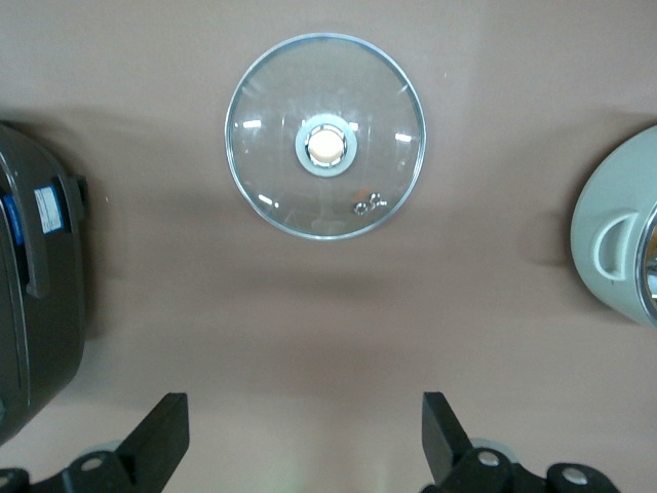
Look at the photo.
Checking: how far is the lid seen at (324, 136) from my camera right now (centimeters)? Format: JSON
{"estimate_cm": 44.1}
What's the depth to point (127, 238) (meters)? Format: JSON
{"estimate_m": 0.514}
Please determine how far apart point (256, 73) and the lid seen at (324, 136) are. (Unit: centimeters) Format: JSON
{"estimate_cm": 11.3}
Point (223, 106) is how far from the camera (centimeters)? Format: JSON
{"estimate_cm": 46.9}
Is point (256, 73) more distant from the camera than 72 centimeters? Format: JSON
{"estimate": false}
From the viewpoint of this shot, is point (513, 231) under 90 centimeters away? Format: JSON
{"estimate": true}
